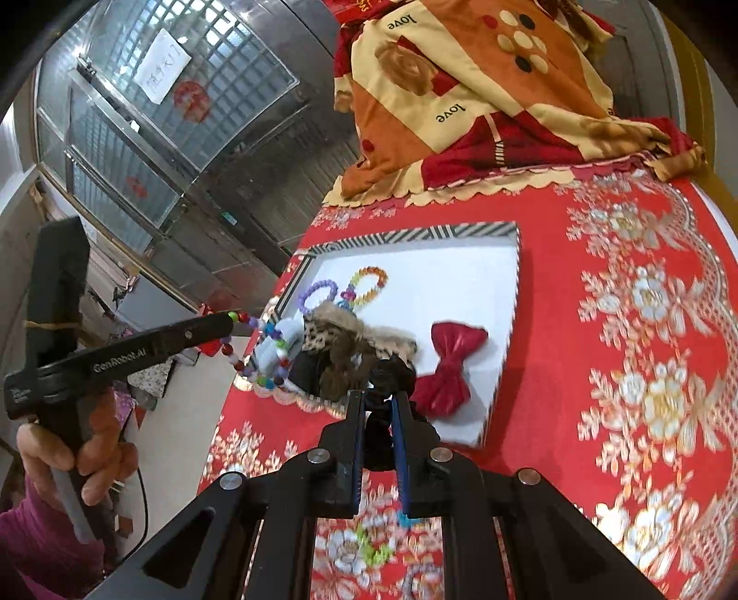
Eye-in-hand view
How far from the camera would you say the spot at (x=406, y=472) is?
7cm from the camera.

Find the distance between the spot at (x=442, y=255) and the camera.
Around 34cm.

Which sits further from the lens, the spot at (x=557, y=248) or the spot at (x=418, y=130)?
The spot at (x=418, y=130), it's more distant.

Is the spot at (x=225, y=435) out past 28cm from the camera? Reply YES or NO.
YES.

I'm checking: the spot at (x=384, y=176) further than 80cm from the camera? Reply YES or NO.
NO.

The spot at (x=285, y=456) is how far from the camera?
About 31cm.

